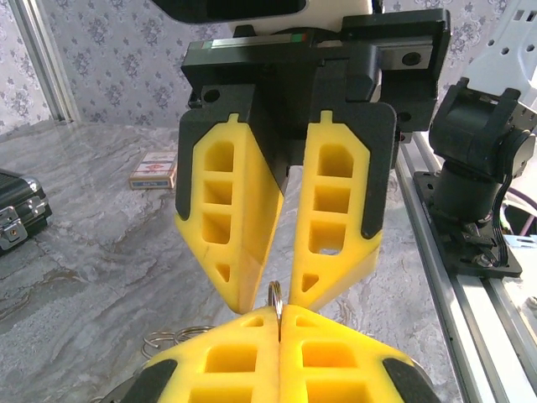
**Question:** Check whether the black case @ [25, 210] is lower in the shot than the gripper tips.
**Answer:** no

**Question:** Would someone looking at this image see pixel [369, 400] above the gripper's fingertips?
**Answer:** no

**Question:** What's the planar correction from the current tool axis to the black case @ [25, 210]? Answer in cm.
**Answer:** 26.6cm to the left; 8.5cm down

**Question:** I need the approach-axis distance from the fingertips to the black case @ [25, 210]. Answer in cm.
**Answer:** 23.5cm

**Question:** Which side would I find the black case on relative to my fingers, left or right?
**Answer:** left

